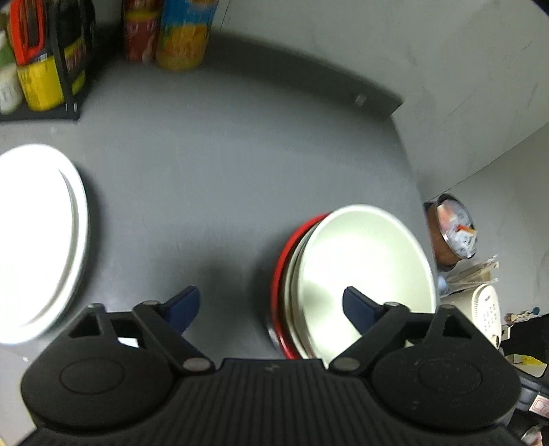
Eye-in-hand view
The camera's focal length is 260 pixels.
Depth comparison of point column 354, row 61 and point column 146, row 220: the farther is point column 354, row 61.
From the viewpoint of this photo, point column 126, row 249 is two hundred twenty millimetres away.
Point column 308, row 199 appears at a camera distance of three hundred eighteen millimetres.
